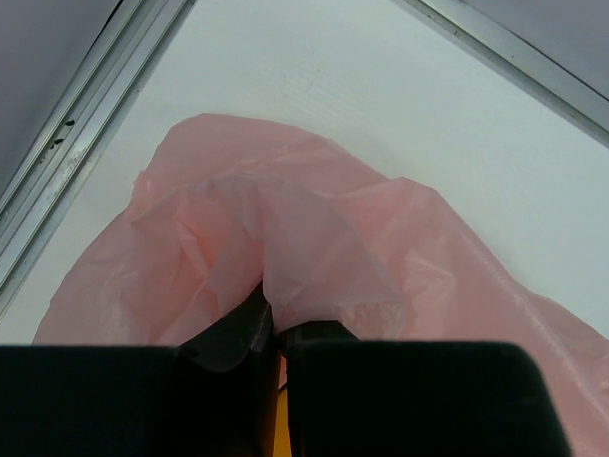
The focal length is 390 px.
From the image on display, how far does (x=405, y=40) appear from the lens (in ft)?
0.93

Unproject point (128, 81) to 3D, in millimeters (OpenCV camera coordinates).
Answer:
(-112, -94, 248)

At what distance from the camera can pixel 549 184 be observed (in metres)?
0.30

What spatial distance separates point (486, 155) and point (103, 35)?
277 mm

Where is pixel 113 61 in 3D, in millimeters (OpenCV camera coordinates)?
(-122, -107, 249)

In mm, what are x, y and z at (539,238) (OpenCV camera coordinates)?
(177, 8, 292)

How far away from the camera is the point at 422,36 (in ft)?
0.94

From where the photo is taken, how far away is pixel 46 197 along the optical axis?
24.0 centimetres

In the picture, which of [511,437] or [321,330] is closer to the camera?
[511,437]

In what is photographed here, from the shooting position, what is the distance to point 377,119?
27.6 centimetres

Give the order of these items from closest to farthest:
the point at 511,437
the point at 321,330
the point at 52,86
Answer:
the point at 511,437 → the point at 321,330 → the point at 52,86

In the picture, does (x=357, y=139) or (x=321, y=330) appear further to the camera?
(x=357, y=139)

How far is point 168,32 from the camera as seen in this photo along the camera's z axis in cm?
25.3

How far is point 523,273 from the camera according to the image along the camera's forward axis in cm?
28.8

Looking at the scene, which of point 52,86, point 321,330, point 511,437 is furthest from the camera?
point 52,86

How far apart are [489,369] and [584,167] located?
33.8 cm

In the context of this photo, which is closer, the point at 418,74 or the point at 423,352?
the point at 423,352

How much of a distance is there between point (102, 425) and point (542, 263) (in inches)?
12.76

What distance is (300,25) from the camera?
268 millimetres

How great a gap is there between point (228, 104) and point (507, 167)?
0.682 ft

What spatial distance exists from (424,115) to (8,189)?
281 mm

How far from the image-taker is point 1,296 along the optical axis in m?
0.23

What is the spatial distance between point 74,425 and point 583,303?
1.153ft
